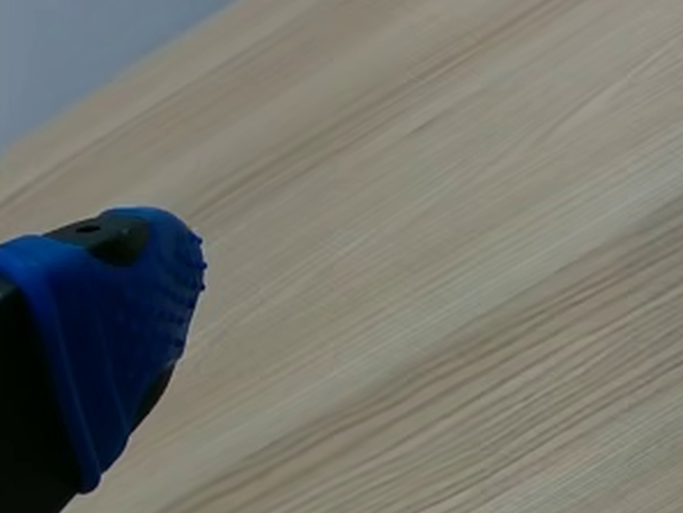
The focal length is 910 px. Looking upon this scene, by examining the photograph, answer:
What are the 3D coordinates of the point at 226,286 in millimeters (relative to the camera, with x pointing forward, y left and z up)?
(493, 59, -15)

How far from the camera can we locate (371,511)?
365mm

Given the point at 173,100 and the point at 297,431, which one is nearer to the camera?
the point at 297,431

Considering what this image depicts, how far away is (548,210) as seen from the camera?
1.337 ft

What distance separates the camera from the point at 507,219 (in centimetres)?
41.7

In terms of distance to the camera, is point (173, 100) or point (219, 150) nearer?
point (219, 150)

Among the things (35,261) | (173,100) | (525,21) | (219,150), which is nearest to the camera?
(35,261)

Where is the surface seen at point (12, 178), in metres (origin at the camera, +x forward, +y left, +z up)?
(0.689, 0.232, 0.057)

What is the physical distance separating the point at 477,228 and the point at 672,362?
12.4 cm

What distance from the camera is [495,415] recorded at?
35.9 centimetres

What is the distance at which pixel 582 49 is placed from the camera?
45.9cm

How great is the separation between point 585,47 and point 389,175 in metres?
0.124

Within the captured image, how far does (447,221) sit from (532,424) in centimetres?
12.2

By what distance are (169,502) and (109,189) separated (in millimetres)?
252

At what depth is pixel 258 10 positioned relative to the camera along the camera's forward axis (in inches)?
25.95

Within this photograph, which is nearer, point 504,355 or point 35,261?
point 35,261

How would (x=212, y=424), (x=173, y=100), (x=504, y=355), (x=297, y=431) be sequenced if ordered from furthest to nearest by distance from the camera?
1. (x=173, y=100)
2. (x=212, y=424)
3. (x=297, y=431)
4. (x=504, y=355)

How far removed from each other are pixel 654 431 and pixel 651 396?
14 millimetres

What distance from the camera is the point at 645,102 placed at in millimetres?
414

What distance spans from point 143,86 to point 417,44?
23.2 cm

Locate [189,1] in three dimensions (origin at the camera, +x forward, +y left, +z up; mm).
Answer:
(845, 136, 234)

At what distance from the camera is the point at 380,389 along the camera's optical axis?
0.398 metres

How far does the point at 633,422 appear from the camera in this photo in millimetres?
326
